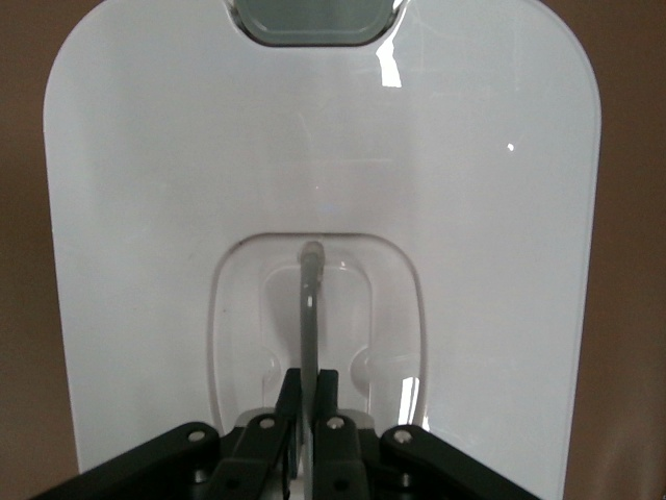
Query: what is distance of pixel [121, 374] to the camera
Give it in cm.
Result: approx. 17.3 centimetres
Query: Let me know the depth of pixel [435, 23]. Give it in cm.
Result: approx. 15.7 centimetres
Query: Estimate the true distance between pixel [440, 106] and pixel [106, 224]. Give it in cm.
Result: approx. 14.4 centimetres
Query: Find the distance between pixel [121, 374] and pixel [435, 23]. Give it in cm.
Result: approx. 19.5 centimetres
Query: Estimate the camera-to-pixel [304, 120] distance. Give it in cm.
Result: approx. 16.1 centimetres
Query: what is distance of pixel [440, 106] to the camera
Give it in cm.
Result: approx. 16.3 centimetres
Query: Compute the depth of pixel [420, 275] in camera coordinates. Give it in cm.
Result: approx. 17.5 centimetres
